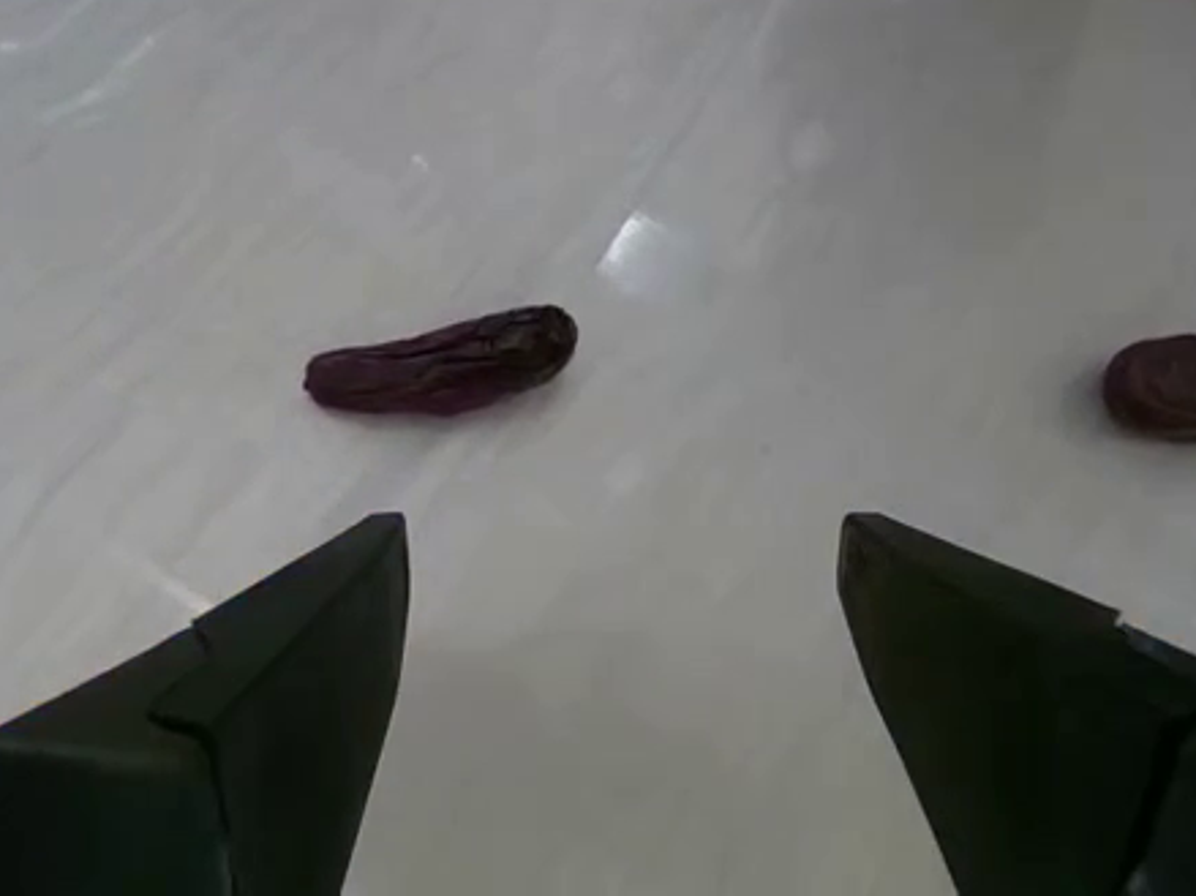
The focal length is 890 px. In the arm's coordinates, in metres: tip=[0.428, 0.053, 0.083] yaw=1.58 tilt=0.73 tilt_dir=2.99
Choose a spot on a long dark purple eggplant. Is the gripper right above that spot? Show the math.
Long dark purple eggplant: pixel (437, 374)
Spot straight below the gripper: (538, 648)
Offset right in the image ≈ -0.024 m
Offset up in the image ≈ 0.054 m
Image right, in the arm's axes = (cos(yaw), sin(yaw)) = (cos(1.58), sin(1.58)) = (-0.009, 1.000)
Image up, in the arm's axes = (-sin(yaw), cos(yaw)) = (-1.000, -0.009)
Move = offset right × image right + offset up × image up = -0.024 × (-0.009, 1.000) + 0.054 × (-1.000, -0.009) = (-0.054, -0.024) m
Goal = tip + move = (0.428, 0.053) + (-0.054, -0.024) = (0.374, 0.029) m
Length of the move = √((-0.054)² + (-0.024)²) = 0.059 m
Lined up (within 0.02 m)? 0.059 ≥ 0.02, so no
